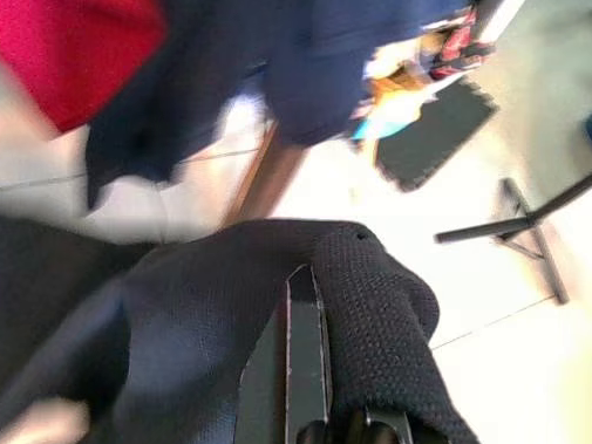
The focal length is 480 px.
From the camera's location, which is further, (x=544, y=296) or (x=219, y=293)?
(x=544, y=296)

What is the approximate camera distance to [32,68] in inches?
10.58

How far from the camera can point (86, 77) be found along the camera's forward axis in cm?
27.8

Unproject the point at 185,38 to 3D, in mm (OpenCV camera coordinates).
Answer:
(-63, -106, 274)

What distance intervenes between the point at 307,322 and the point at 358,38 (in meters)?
0.284

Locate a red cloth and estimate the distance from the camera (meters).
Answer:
(47,15), 0.249 meters

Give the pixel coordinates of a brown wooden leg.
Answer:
[264,173]

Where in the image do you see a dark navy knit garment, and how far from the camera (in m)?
(185, 345), 0.130 m

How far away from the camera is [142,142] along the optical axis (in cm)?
36.7

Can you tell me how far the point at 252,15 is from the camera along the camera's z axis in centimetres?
27.1

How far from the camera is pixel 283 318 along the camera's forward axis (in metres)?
0.078

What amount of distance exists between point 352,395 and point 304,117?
33.0cm

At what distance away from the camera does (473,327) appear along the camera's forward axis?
3.728 feet

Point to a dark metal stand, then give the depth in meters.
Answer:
[526, 223], 1.250 meters

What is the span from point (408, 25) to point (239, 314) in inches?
11.20

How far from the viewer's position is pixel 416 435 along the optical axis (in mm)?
62

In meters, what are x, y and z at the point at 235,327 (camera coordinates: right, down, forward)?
(-0.015, 0.026, 0.119)

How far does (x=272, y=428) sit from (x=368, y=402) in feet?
0.045

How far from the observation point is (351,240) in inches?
4.02

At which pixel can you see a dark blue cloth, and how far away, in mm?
(305, 40), 316 mm

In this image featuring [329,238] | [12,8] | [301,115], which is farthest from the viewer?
[301,115]

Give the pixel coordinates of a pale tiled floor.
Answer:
[431,227]
